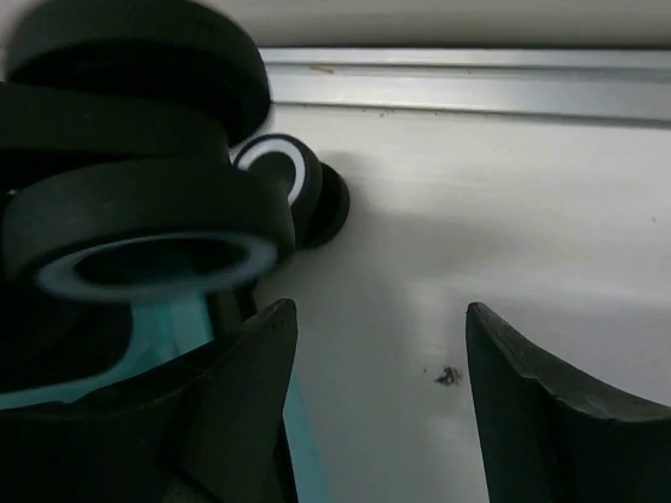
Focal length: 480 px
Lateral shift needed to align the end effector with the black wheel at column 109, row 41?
left by 4.9 centimeters
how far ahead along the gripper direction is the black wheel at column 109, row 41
0.7 centimeters
